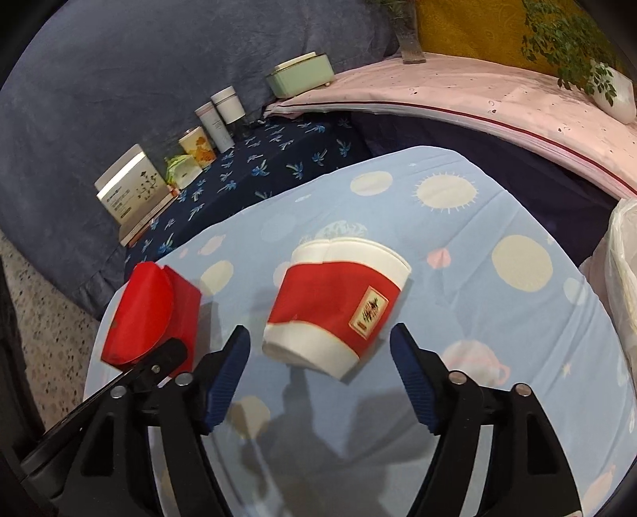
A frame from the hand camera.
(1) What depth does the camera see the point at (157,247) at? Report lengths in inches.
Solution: 17.9 inches
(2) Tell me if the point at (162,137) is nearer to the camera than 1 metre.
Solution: Yes
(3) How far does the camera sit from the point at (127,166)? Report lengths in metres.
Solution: 0.563 metres
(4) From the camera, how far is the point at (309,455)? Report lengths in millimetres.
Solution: 119 millimetres
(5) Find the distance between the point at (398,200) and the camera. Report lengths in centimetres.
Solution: 23.0 centimetres
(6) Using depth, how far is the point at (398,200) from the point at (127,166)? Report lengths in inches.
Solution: 32.0 inches
